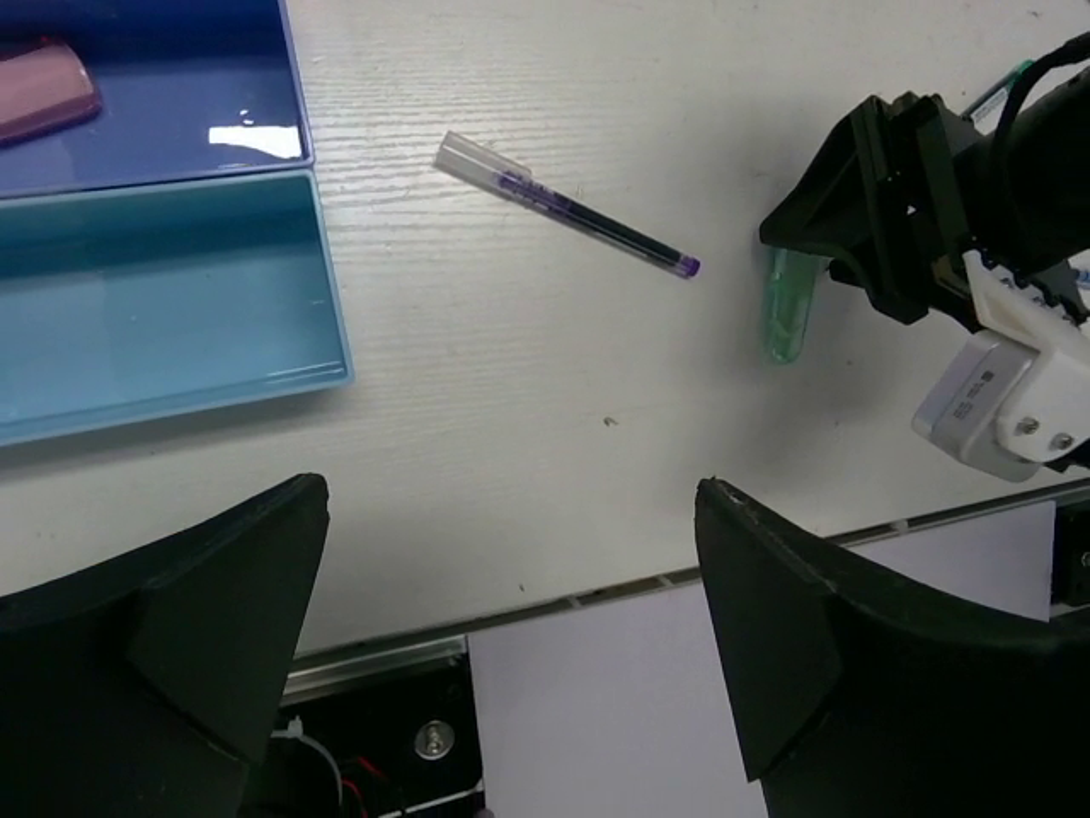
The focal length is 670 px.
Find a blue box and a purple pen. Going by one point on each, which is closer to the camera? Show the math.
Blue box: at (183, 297), depth ~ 27.8 cm
Purple pen: at (467, 161), depth ~ 30.8 cm
Depths: 27.8 < 30.8
Closer to the camera: blue box
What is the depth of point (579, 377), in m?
0.34
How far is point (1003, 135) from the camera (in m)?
0.24
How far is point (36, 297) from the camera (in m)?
0.26
